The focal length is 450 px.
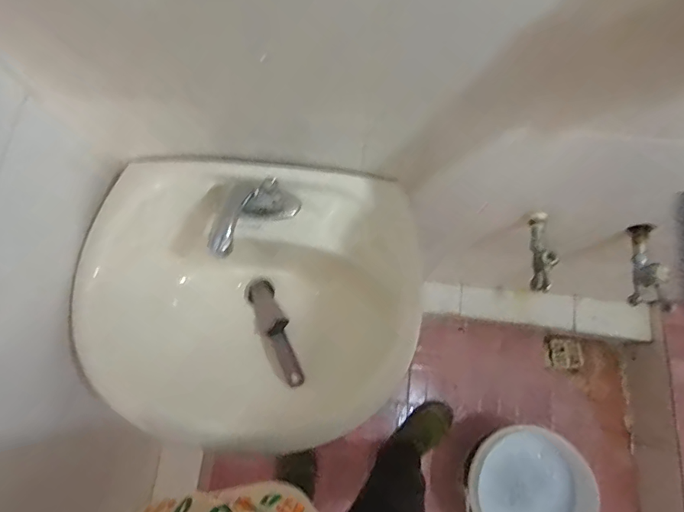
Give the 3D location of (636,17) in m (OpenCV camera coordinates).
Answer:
(0.224, -0.183, 0.346)

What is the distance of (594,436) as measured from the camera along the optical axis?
1.28 m

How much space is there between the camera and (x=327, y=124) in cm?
59.4

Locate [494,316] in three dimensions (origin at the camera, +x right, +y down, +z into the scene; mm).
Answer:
(415, 164, 1261)

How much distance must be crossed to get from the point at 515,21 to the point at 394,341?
39.6cm

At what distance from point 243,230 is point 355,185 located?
17.3cm

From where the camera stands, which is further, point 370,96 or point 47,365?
point 47,365

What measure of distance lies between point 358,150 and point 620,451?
1.16 meters

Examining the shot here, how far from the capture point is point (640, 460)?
1273 millimetres

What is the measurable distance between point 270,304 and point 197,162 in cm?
25.1

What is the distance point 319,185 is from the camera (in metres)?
0.64

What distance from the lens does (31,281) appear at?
55.9 cm

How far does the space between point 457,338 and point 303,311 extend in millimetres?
736

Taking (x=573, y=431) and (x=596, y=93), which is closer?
(x=596, y=93)

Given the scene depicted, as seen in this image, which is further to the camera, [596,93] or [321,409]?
[321,409]

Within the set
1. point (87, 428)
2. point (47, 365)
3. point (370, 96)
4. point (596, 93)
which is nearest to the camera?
point (596, 93)

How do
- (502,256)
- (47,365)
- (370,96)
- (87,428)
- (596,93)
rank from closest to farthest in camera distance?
(596,93), (370,96), (47,365), (87,428), (502,256)

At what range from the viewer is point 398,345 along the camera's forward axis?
60.9cm

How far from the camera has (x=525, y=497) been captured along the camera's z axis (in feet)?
3.61

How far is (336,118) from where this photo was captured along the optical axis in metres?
0.58

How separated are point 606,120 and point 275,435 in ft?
1.77

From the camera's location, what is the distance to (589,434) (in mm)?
1288

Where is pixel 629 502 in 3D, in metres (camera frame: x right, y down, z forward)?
(0.723, 0.621, 1.186)
